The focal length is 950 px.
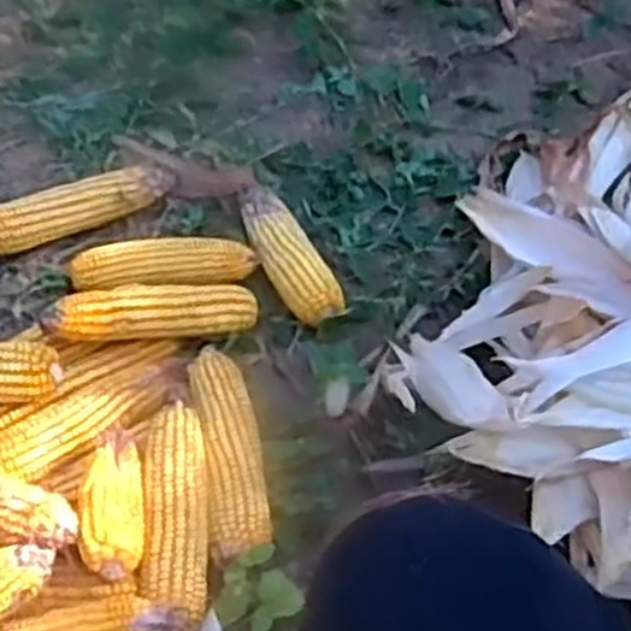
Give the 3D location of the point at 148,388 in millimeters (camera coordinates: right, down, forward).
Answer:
(-150, 67, 880)

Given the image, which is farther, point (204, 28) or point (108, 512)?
point (204, 28)

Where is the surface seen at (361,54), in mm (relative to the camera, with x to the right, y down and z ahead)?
(62, -342, 1274)

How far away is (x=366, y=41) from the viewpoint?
1306mm

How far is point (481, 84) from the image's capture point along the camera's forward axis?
1.246 m

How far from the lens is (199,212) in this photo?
3.523ft

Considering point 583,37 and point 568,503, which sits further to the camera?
point 583,37

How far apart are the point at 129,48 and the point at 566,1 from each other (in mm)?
609

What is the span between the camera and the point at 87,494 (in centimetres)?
75.2

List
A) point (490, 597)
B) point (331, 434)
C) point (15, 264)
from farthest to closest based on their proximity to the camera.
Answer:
point (15, 264)
point (331, 434)
point (490, 597)

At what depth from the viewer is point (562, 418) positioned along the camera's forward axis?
75.6 centimetres

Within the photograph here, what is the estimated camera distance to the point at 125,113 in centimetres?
117.7

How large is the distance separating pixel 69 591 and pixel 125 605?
54 mm

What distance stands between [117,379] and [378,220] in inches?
13.87

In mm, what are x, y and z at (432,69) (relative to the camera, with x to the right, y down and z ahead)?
(153, -317, 1241)

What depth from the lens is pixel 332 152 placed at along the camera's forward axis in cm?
113.9

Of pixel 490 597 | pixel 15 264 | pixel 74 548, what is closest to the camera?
pixel 490 597

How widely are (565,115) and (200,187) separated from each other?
46.1 cm

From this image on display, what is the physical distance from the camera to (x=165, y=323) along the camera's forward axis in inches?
36.02

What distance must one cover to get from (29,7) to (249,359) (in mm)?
647

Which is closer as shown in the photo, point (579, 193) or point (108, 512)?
point (108, 512)

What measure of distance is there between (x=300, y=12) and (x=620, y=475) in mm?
792

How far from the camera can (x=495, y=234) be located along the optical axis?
898 millimetres
